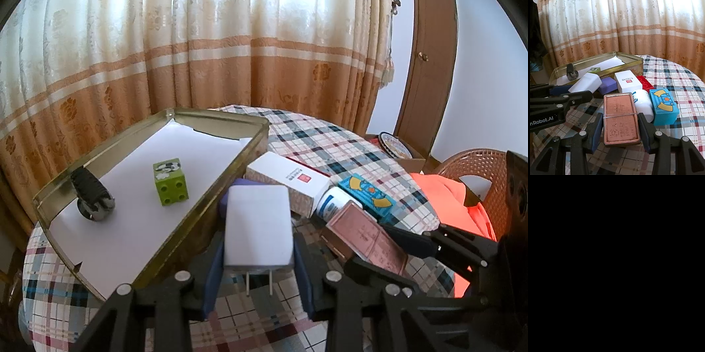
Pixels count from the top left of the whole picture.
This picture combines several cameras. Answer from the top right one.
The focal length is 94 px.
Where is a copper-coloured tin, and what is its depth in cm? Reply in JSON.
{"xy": [622, 118], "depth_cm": 11.0}
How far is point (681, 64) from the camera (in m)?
0.592
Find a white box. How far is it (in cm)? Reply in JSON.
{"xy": [628, 83], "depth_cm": 18.0}
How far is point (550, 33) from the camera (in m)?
0.753
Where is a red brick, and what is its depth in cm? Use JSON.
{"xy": [645, 82], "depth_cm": 21.4}
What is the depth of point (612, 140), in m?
0.092
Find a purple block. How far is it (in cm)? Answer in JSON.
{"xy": [607, 85], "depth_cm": 19.7}
